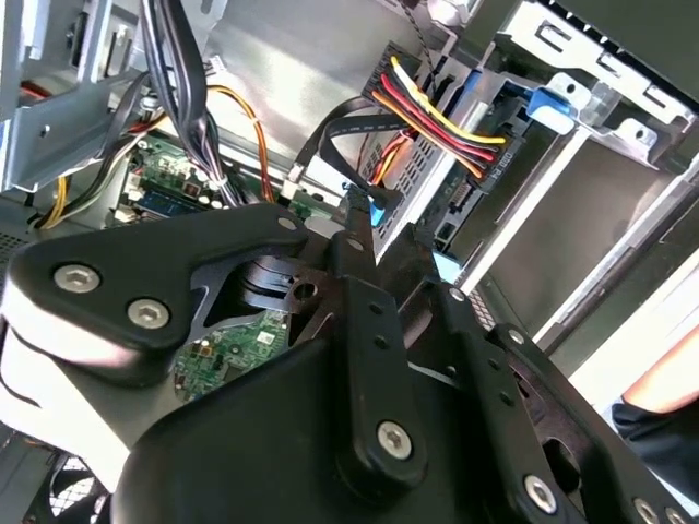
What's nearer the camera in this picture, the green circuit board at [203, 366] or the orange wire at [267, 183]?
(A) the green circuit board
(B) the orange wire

B

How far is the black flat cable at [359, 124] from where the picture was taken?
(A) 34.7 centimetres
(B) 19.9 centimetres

B

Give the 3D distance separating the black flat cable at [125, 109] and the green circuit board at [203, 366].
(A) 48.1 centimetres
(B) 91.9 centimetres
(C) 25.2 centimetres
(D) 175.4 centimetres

C

